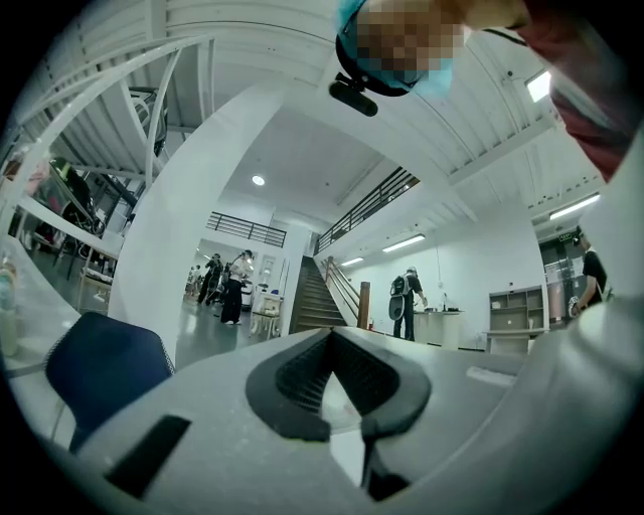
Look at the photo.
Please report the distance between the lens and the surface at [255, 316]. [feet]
7.9 ft
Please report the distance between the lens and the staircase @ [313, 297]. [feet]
12.0 ft
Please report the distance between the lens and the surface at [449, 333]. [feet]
6.3 ft
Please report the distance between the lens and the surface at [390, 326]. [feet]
11.5 ft
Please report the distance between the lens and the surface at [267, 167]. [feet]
17.3 ft
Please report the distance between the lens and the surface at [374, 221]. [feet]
10.7 ft
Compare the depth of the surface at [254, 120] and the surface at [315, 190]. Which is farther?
the surface at [315, 190]
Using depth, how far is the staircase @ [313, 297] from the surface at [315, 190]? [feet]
15.4 ft
